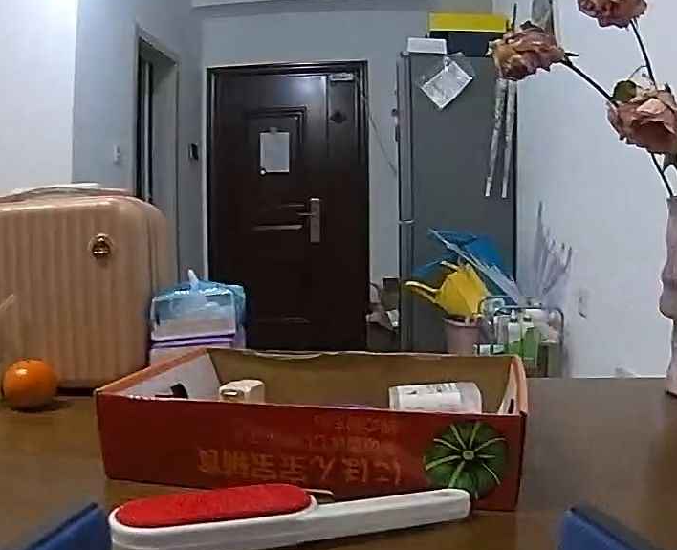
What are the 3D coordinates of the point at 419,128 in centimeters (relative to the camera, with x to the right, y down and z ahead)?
(38.2, -70.0, 333.5)

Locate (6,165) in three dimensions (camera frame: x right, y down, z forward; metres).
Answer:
(-1.501, -0.525, 2.962)

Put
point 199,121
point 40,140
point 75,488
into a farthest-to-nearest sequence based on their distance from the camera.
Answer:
point 199,121, point 40,140, point 75,488

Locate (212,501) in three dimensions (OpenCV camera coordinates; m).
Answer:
(-0.078, 0.139, 0.419)

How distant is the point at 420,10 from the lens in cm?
493.9

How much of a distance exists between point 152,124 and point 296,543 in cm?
418.4

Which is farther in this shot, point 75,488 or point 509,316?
point 509,316

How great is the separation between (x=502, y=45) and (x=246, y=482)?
494mm

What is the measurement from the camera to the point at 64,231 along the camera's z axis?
80.2 cm

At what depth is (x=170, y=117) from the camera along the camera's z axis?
4474 mm

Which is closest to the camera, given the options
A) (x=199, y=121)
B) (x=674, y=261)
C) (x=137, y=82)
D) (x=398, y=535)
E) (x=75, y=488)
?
(x=398, y=535)

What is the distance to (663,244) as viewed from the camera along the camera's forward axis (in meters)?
1.456

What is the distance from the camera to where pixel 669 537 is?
0.404 metres

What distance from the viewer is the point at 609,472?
0.535 metres

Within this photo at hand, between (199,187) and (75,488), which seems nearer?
(75,488)

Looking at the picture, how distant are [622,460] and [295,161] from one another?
4679 mm

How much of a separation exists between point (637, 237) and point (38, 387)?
1.399m

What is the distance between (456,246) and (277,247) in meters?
2.391

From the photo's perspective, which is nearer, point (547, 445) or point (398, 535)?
point (398, 535)

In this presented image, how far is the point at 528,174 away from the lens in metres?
2.996

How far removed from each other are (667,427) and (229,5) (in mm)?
4832

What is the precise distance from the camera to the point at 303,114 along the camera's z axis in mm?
5084

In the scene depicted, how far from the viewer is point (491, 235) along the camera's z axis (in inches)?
131.11
